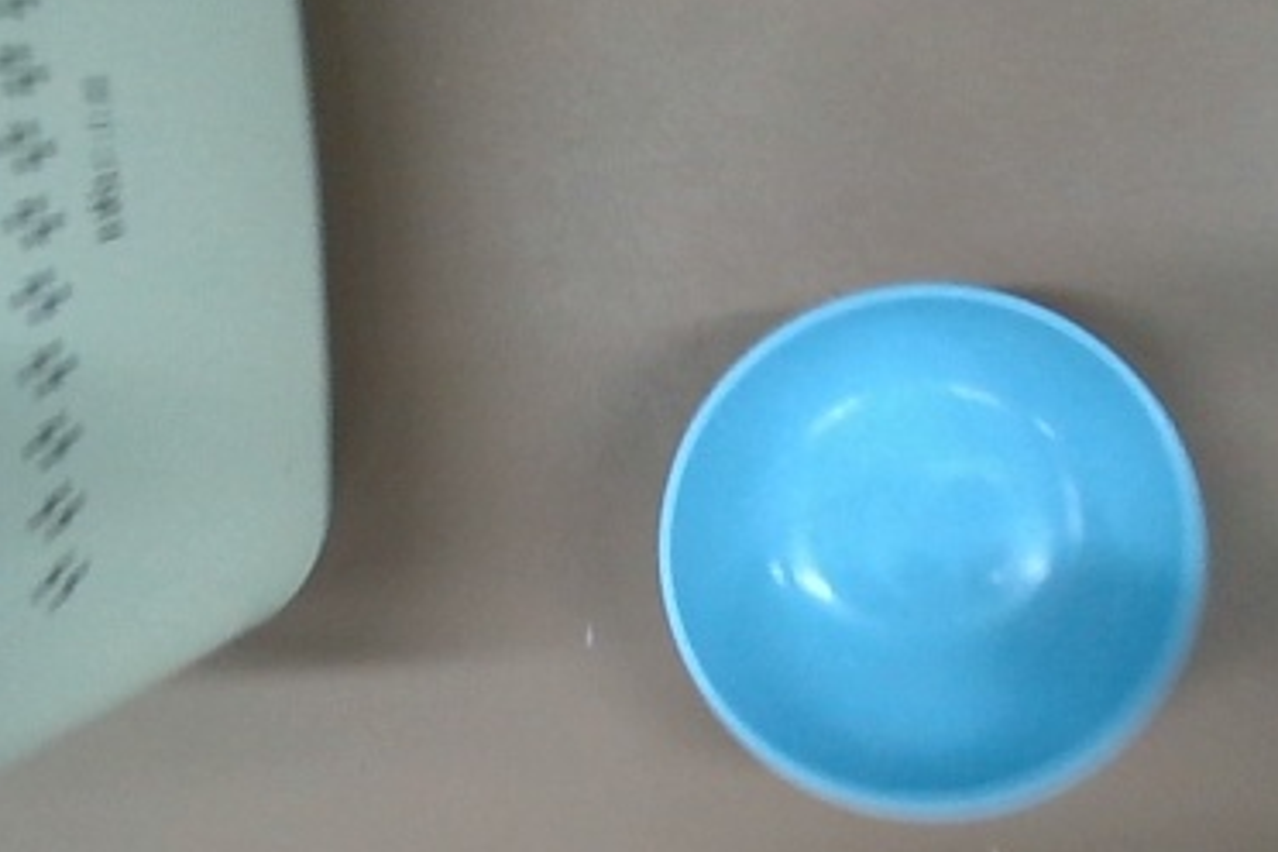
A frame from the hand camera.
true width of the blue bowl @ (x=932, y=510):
14 cm
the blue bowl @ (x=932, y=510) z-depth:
36 cm
